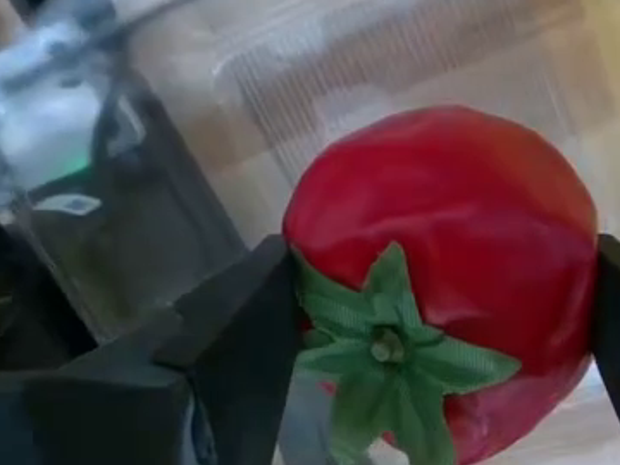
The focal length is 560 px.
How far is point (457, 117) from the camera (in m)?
0.102
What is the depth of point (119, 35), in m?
0.216
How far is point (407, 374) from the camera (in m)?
0.090
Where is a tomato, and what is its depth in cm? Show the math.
Pixel: (446, 185)
Edge pixels: (370, 125), (571, 390)
Span in the image = √((571 - 370)² + (390 - 125)²) = 333 px
Real span ≈ 5.8 cm
Distance from the camera = focal length · real span / span in the image = 560 · 5.8 / 333 = 9.8 cm
